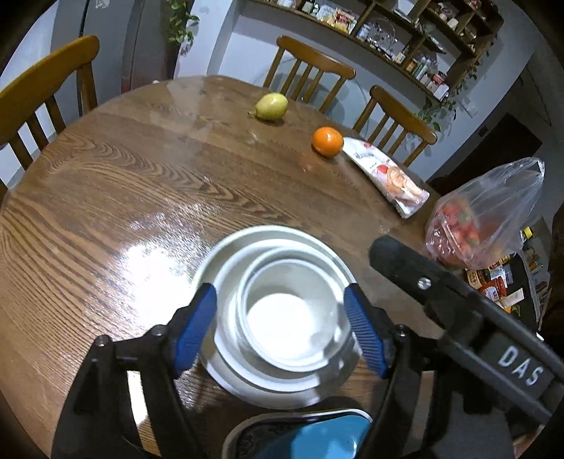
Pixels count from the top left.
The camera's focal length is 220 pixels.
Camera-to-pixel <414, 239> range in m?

about 0.377 m

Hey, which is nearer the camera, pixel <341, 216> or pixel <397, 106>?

pixel <341, 216>

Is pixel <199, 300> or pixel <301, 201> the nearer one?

pixel <199, 300>

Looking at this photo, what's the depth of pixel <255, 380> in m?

about 0.103 m

